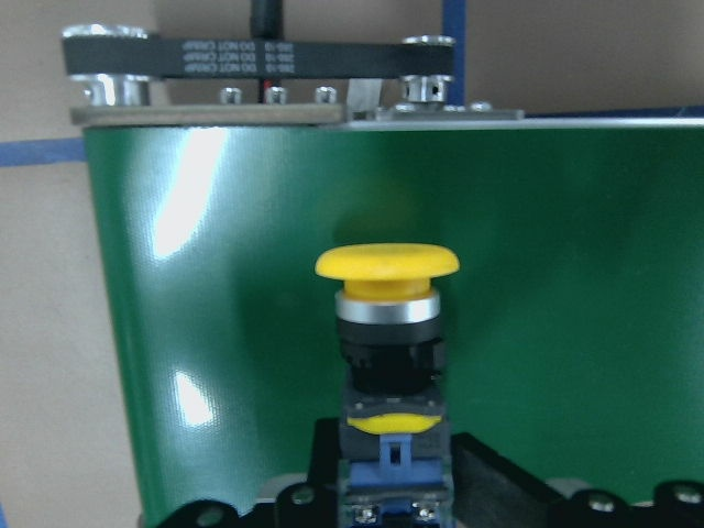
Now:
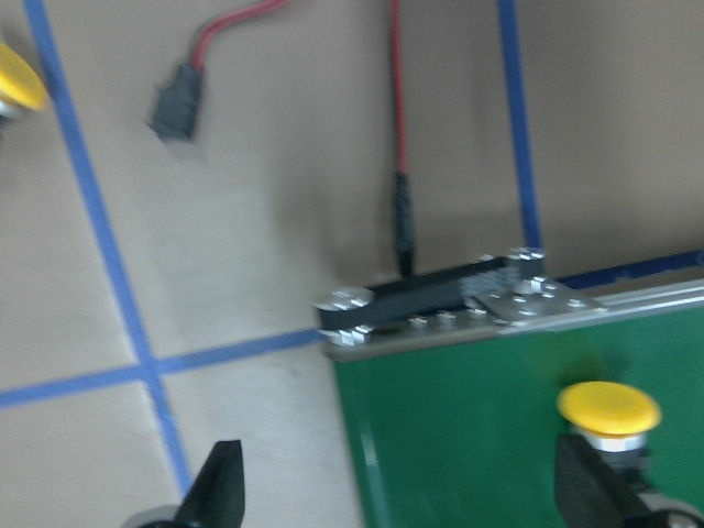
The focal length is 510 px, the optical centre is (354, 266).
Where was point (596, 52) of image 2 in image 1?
out of view
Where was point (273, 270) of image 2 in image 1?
out of view
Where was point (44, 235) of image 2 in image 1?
out of view
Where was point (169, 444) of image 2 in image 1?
out of view
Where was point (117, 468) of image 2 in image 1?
out of view
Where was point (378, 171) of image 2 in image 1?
out of view
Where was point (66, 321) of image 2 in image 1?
out of view
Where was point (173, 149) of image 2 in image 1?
out of view
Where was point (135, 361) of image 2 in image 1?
out of view
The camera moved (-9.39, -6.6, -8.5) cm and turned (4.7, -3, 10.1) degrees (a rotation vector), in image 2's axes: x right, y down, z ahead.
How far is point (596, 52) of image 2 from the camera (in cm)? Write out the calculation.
Match in image 1: out of view, so can't triangulate
Depth ≈ 28.6 cm
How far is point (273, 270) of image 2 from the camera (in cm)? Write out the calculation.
Match in image 1: out of view, so can't triangulate
Depth ≈ 29.5 cm
